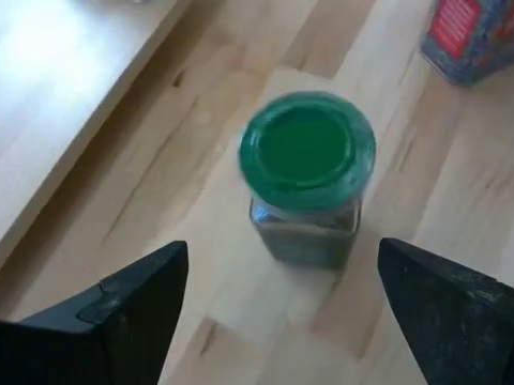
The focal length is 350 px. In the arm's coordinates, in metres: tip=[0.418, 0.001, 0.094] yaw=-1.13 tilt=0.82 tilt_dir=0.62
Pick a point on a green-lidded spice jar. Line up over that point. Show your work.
Green-lidded spice jar: pixel (308, 160)
Where the gripper would land: (298, 302)
Offset right in the image ≈ 0.011 m
Offset up in the image ≈ 0.027 m
Image right, in the arm's axes = (cos(yaw), sin(yaw)) = (cos(-1.13), sin(-1.13)) = (0.427, -0.904)
Image up, in the arm's axes = (-sin(yaw), cos(yaw)) = (0.904, 0.427)
Move = offset right · image right + offset up · image up = 0.011 · (0.427, -0.904) + 0.027 · (0.904, 0.427) = (0.029, 0.002) m
Goal = tip + move = (0.418, 0.001) + (0.029, 0.002) = (0.447, 0.003) m
Length of the move = √(0.029² + 0.002²) = 0.029 m
Lined up before moving (within 0.02 m)? 0.029 ≥ 0.02, so no
